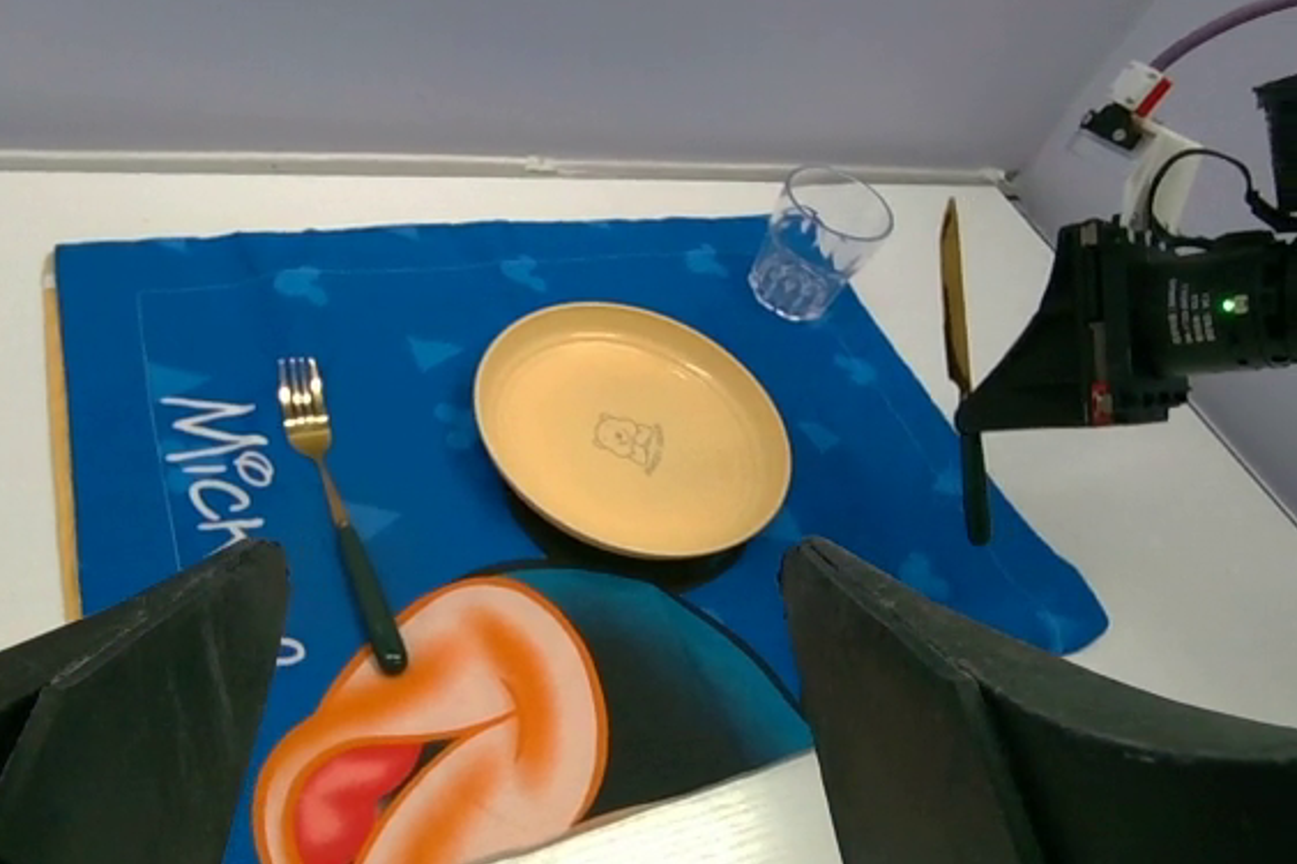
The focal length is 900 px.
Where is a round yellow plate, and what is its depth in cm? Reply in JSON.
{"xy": [625, 425], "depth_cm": 56.8}
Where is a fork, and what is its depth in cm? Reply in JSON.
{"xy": [302, 406], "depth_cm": 50.9}
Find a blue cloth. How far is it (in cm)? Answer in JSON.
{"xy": [176, 326], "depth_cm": 52.7}
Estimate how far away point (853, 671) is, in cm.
11.4
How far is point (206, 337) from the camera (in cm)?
52.7
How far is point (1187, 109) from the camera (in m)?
0.800
